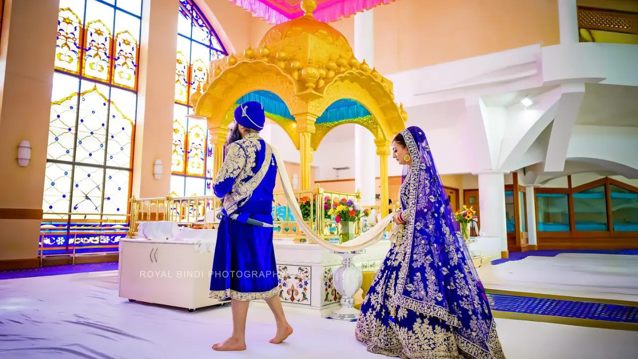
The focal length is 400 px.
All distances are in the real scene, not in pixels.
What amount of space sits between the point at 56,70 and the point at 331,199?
312 inches

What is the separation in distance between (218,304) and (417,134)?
2738mm

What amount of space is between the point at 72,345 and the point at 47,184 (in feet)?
24.1

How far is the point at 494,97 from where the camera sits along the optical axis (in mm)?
9891

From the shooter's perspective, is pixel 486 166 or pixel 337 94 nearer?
pixel 337 94

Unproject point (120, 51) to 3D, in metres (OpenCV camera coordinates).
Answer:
(-5.08, -3.28, 10.20)

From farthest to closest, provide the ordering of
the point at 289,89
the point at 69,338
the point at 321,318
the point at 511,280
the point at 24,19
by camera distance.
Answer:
the point at 24,19
the point at 511,280
the point at 289,89
the point at 321,318
the point at 69,338

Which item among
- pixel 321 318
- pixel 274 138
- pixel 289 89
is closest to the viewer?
pixel 321 318

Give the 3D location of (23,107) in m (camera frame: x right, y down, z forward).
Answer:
(-5.85, -1.42, 7.88)

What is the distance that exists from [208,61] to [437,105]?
726cm

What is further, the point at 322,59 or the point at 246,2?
the point at 246,2

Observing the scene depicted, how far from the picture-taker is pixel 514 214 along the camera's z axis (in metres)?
12.9

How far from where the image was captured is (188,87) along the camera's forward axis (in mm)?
11789

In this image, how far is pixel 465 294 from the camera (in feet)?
8.34

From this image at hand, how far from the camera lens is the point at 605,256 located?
10.9 m

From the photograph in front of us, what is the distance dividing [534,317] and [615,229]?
13236 mm

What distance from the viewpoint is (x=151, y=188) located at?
10.2 meters

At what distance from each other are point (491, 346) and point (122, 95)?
10264 mm

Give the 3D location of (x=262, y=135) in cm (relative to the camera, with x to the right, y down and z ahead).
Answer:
(-183, -141, 1288)

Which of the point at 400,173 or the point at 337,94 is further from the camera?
the point at 400,173

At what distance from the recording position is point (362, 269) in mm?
4527

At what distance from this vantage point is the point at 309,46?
4.88 meters

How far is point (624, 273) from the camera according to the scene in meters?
6.92
